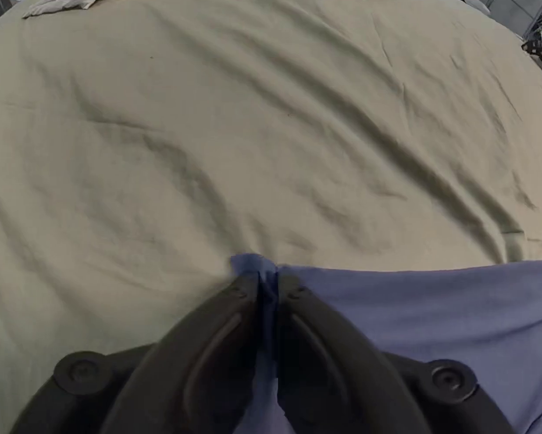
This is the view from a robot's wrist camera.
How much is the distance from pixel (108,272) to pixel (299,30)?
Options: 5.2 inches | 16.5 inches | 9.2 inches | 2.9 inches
9.2 inches
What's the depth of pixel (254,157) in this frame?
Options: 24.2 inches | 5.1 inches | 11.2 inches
5.1 inches
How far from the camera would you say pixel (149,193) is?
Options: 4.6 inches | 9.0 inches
4.6 inches
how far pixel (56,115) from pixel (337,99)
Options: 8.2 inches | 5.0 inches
8.2 inches
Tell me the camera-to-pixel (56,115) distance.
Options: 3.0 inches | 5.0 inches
5.0 inches
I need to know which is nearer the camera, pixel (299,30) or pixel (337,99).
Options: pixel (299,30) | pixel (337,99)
pixel (337,99)
